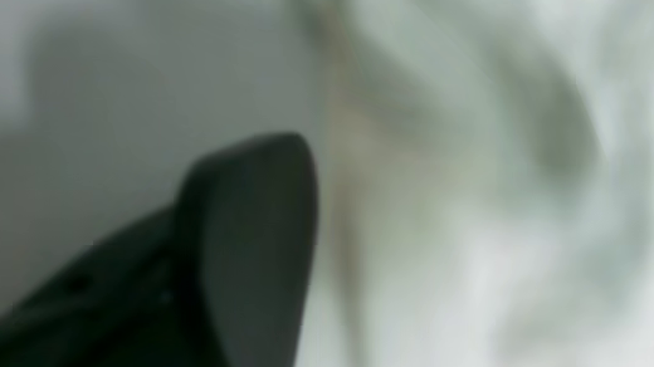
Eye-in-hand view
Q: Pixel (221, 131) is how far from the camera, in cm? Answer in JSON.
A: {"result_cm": 12.6}
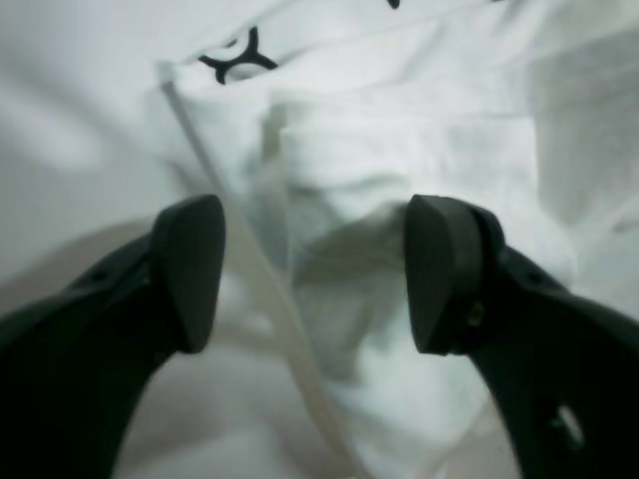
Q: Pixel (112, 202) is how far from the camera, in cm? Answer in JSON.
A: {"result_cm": 14.0}
